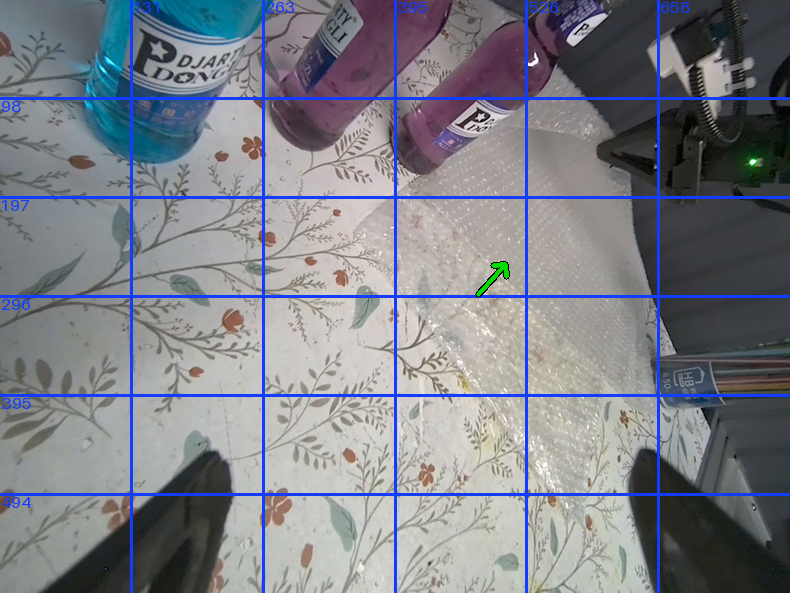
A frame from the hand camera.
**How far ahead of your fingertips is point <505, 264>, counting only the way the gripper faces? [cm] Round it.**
About 30 cm

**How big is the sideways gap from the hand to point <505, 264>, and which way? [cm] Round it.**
Right: 8 cm

